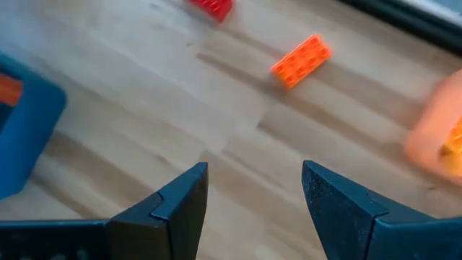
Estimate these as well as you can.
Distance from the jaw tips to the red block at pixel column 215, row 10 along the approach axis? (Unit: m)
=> 0.225
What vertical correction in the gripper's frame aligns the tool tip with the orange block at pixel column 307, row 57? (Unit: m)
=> up 0.040
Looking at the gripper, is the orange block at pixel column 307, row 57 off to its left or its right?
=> right
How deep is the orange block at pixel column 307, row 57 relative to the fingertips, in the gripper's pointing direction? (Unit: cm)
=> 18.6
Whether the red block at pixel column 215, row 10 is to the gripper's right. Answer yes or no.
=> no
